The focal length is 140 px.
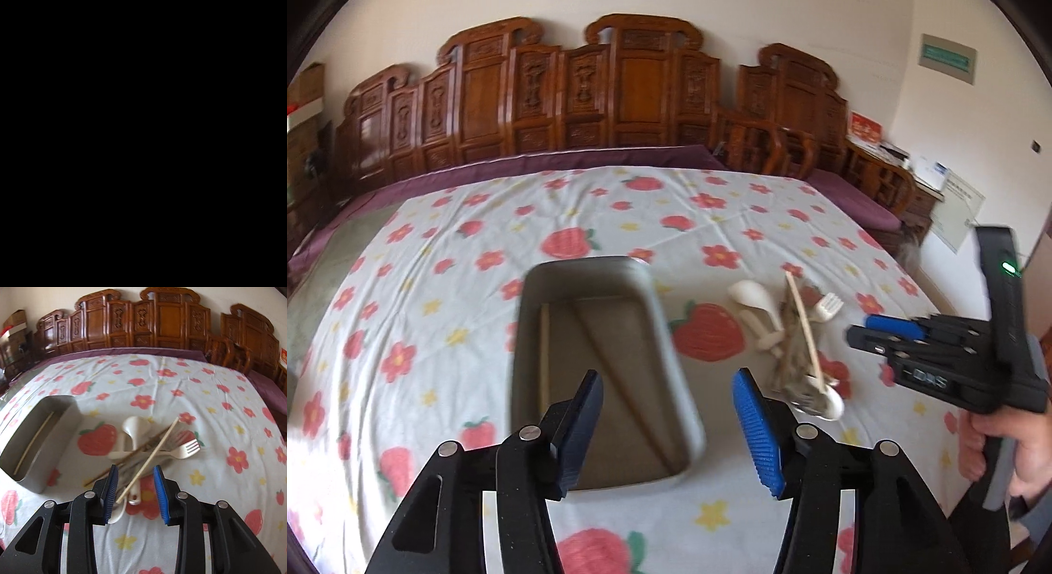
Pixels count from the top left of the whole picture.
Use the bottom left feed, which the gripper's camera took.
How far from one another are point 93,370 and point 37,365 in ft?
4.610

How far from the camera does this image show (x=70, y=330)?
3.366ft

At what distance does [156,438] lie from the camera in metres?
0.237

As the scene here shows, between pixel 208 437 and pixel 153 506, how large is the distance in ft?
0.545

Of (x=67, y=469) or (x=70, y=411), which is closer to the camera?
(x=67, y=469)

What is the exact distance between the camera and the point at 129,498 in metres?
0.165

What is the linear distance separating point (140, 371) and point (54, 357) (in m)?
1.527

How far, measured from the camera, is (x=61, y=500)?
0.166 meters

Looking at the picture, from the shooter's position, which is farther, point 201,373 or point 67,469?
point 201,373

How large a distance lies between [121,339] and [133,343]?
119 mm

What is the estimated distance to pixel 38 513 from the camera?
0.048m

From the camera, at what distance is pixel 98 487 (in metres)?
0.084

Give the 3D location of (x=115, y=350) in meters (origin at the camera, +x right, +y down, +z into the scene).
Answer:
(-0.228, -0.689, 1.002)

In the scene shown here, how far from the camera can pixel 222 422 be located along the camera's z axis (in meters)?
0.272

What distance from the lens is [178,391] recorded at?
34.7 cm

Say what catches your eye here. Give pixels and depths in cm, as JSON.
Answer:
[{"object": "pale chopstick", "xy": [149, 459], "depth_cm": 20.3}]

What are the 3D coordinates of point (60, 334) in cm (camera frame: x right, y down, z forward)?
(-93.3, -113.2, 106.2)

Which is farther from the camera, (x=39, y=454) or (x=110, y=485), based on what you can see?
(x=39, y=454)
